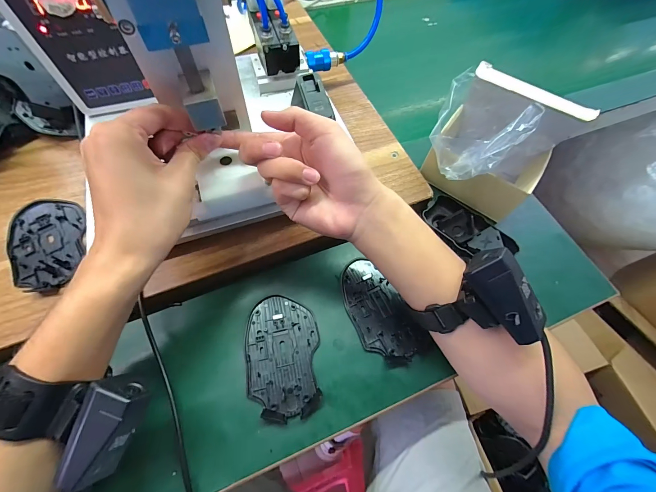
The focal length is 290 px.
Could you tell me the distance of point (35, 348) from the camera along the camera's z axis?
18.7cm

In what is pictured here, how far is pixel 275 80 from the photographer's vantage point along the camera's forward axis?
0.39 meters

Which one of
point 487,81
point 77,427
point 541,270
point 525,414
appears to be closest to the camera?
point 77,427

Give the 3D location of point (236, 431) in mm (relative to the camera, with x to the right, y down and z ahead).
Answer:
(-84, 170, 270)

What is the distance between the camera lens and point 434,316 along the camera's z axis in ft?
0.84

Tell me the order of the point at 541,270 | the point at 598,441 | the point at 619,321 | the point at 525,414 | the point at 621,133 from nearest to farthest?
the point at 598,441
the point at 525,414
the point at 541,270
the point at 621,133
the point at 619,321

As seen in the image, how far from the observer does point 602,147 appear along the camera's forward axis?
81.2cm

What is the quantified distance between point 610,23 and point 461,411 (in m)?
0.99

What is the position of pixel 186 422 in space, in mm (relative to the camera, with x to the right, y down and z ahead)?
(-129, 162, 270)

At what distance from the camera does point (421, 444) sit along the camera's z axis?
1.350ft

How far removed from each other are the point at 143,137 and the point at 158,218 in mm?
59

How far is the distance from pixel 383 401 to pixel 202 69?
334 millimetres

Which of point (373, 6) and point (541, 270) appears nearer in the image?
point (541, 270)

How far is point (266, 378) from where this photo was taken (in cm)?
28.8

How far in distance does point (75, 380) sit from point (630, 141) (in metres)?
1.15

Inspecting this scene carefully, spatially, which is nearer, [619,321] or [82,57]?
[82,57]

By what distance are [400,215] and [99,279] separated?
224 mm

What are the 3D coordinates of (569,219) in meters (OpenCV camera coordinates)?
(0.853, -0.095, 1.040)

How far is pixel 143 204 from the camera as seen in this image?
20.4 centimetres

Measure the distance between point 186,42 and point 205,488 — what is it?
34.8 cm

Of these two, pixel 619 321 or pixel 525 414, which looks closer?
pixel 525 414

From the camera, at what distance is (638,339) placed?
870mm

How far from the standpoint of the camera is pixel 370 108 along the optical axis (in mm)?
425
